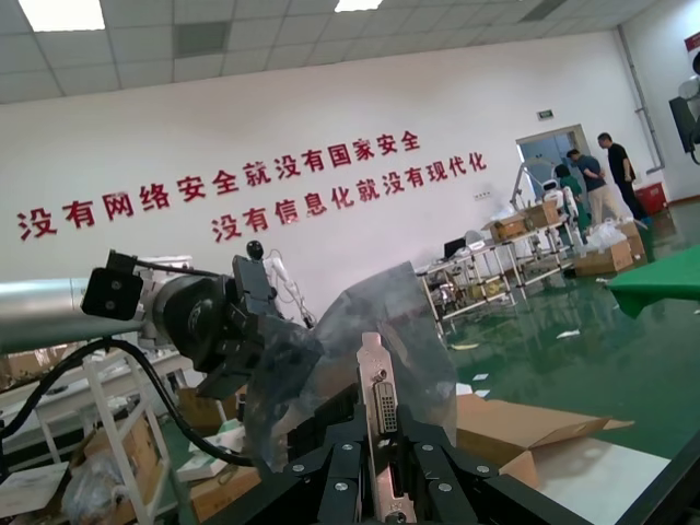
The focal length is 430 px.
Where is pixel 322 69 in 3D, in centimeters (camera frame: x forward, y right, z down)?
(520.8, -36.9, -238.6)

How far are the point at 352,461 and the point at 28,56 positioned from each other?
4.761m

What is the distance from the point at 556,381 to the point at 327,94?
13.520ft

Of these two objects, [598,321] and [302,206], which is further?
[302,206]

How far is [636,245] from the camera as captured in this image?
177.61 inches

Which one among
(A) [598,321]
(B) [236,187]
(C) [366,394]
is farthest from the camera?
(B) [236,187]

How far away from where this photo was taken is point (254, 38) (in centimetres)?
432.6

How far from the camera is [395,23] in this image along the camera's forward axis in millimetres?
4841

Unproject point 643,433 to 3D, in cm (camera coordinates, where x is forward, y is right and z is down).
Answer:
(181.0, 124.4, 72.1)

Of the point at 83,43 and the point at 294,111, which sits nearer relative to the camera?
the point at 83,43

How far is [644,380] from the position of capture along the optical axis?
7.302ft

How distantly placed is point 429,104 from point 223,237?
10.428ft

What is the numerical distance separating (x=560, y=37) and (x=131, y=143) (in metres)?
6.201

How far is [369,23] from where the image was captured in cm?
468.6

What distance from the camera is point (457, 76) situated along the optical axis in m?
5.814

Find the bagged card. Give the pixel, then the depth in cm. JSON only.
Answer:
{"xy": [384, 410], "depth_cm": 15.4}

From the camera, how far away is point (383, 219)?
530.3 centimetres

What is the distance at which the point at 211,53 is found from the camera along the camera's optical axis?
431.5cm
